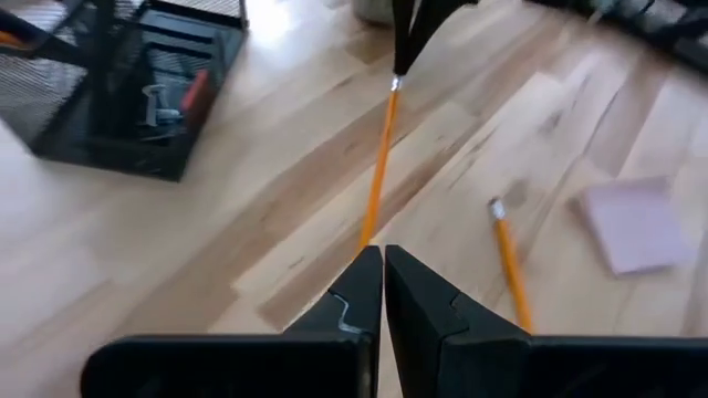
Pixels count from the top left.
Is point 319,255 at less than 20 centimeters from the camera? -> No.
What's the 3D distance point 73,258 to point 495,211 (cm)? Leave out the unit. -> 31.2
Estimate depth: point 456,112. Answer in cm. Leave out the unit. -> 36.4
